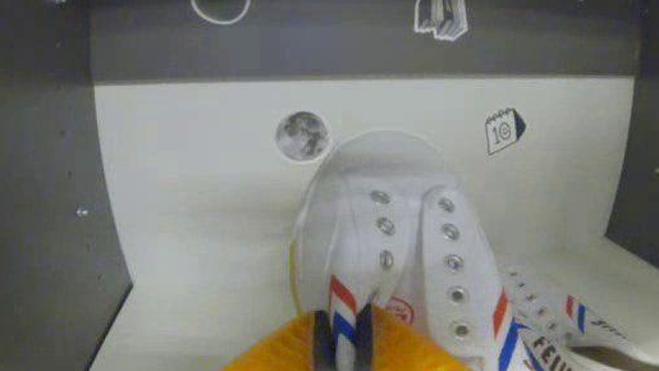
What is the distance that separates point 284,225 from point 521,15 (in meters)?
0.27

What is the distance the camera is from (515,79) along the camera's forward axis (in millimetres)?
298

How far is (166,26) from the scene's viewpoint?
0.25 meters

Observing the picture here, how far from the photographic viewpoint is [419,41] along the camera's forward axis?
27.7cm

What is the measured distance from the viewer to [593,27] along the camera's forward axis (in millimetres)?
285

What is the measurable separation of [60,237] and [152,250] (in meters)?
0.10

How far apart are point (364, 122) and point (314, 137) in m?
0.04

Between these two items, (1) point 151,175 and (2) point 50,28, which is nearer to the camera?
(2) point 50,28

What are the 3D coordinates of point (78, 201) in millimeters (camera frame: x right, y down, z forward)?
(-183, 23, 262)

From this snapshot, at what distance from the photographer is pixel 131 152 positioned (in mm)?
292

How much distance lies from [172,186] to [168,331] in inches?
5.34

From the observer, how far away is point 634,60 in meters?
0.30

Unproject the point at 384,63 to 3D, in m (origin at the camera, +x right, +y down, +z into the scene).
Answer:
(0.040, -0.100, 0.282)

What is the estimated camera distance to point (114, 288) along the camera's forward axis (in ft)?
1.02

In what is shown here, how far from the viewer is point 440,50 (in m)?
0.28

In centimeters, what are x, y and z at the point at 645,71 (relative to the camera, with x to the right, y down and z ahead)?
(31.8, -11.0, 30.5)

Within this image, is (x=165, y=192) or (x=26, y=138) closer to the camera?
(x=26, y=138)

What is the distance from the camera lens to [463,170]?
0.33 meters

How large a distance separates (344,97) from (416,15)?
0.288ft

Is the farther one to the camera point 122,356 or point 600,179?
point 600,179

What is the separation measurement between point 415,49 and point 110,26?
0.23m
